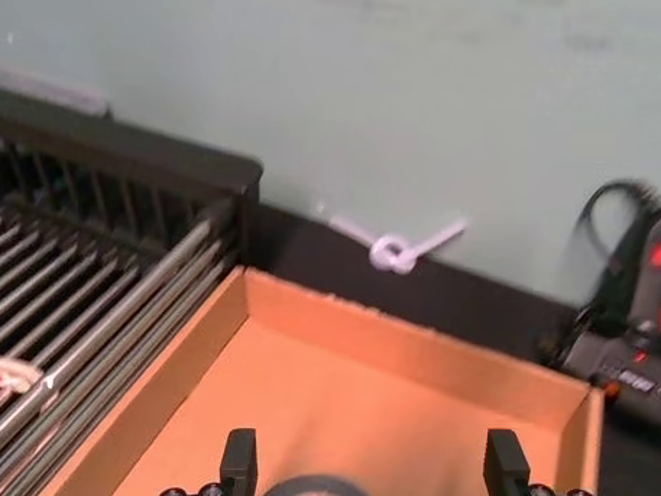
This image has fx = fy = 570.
the point at (x=397, y=330) camera distance = 29.8 cm
the point at (x=441, y=475) depth (from camera) = 27.0 cm
the point at (x=123, y=363) depth value = 25.9 cm
dist the point at (x=441, y=475) to the point at (x=83, y=237) = 26.8 cm
depth difference (the point at (x=83, y=237) farther than the point at (x=454, y=103)) = 5.1 cm
3D distance between the point at (x=314, y=394) and the point at (x=397, y=330) = 5.7 cm
